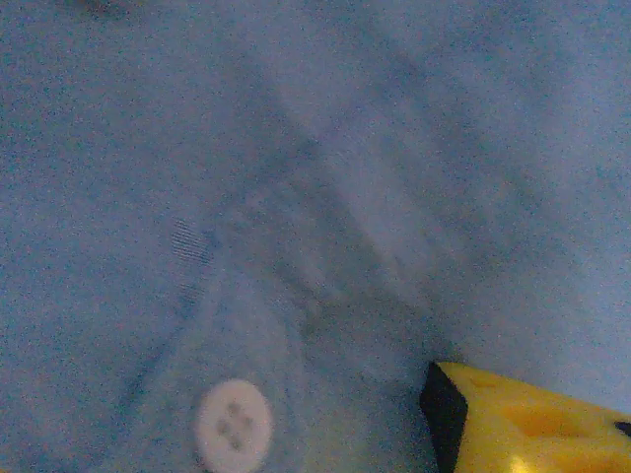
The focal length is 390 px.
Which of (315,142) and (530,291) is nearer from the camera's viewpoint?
(315,142)

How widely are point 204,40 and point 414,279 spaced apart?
7.0 centimetres

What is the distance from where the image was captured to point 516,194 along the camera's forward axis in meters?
0.091

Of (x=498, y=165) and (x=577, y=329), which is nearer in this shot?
(x=498, y=165)

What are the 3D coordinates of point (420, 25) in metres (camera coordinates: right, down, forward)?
(0.020, -0.039, 0.072)

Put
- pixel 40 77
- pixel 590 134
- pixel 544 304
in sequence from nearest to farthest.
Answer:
pixel 40 77
pixel 590 134
pixel 544 304

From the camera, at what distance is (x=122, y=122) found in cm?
7.1

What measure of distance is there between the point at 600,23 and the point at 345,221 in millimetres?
64

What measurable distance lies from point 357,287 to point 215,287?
1.35 inches

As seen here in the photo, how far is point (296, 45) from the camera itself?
0.231ft

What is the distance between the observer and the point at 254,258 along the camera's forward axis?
0.089 metres

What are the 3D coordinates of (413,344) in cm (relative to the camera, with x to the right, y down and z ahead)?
(2.7, 3.0, 10.6)

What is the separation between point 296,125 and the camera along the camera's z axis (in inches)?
3.03

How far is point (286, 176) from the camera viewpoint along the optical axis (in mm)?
81

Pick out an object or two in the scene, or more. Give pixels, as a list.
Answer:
- white four-hole button (234, 426)

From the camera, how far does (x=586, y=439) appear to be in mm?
59

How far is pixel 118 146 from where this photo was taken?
72 millimetres

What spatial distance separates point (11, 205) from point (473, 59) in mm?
95
